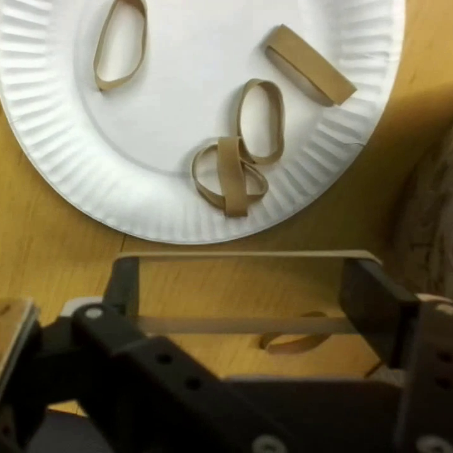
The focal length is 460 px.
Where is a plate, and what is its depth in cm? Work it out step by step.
Position in the image: (110, 143)
Edge pixels: (9, 122), (377, 122)
Size in the image = 377 - 9 = 368 px
Physical size: about 21.5 cm
Depth = focal length * physical size / size in the image = 460 * 21.5 / 368 = 26.9 cm
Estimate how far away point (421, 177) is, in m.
0.265
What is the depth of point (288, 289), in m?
0.335
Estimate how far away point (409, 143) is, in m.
0.286
